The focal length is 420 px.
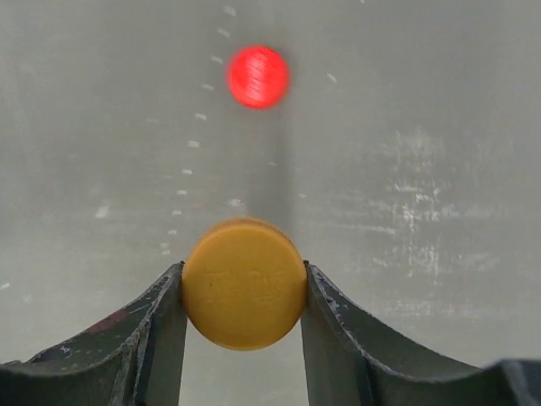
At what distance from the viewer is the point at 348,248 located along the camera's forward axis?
8.87 inches

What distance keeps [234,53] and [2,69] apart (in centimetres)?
13.0

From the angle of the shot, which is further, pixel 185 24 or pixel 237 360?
pixel 237 360

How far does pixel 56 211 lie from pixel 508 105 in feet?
0.81

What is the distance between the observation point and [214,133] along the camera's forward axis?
22.2 cm

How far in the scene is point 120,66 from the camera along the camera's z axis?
22.1cm

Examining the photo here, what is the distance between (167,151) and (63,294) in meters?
0.11

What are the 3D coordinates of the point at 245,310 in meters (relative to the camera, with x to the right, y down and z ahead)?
(-0.007, 0.031, 0.121)

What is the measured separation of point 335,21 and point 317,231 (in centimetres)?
10.5

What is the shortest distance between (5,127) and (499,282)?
0.930ft

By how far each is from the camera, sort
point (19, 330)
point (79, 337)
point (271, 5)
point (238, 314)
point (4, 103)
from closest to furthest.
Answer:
point (79, 337)
point (238, 314)
point (271, 5)
point (4, 103)
point (19, 330)

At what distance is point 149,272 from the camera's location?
23.8cm

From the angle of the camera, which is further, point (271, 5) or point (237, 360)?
point (237, 360)

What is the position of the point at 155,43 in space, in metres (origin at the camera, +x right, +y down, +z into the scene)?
(-0.060, -0.083, 0.217)

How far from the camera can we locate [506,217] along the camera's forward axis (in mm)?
215

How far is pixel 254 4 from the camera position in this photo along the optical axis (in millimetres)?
210

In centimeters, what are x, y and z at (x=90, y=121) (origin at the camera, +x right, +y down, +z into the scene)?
(-9.9, -4.5, 22.7)

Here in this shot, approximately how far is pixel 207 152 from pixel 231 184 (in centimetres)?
2.1

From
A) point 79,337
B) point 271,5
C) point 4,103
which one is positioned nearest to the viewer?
point 79,337

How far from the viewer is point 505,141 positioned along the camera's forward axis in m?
0.21

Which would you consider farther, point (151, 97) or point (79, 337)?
point (151, 97)

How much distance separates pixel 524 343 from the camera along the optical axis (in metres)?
0.23

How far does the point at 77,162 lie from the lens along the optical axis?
0.23 metres
